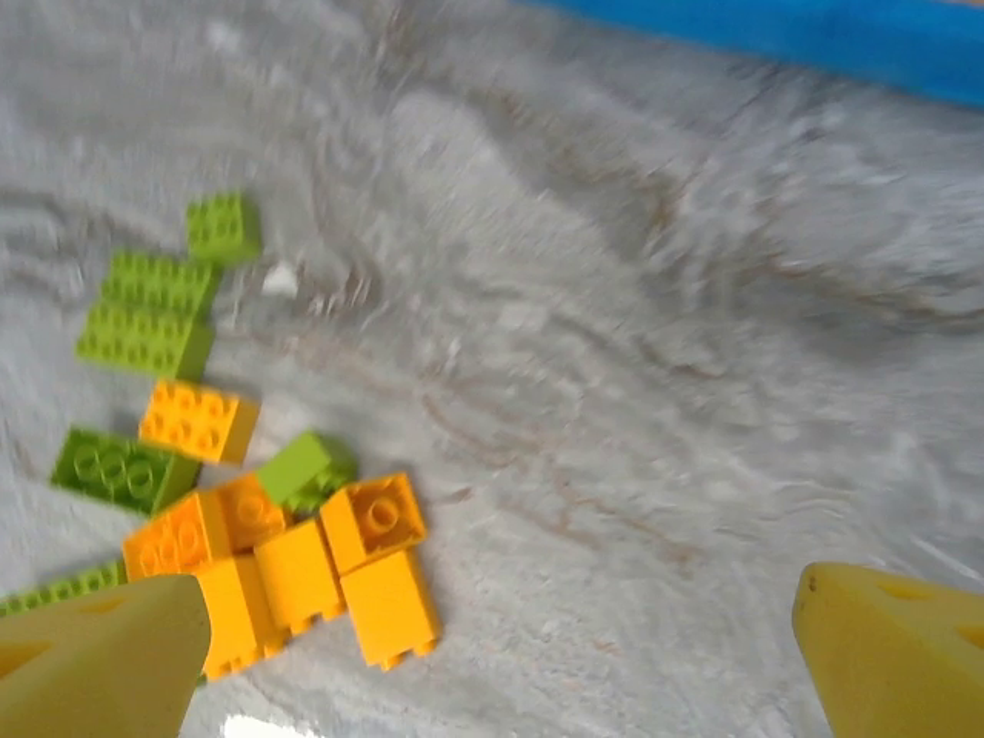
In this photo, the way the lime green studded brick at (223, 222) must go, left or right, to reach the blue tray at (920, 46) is right.
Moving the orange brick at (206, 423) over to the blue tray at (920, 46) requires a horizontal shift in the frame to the right.
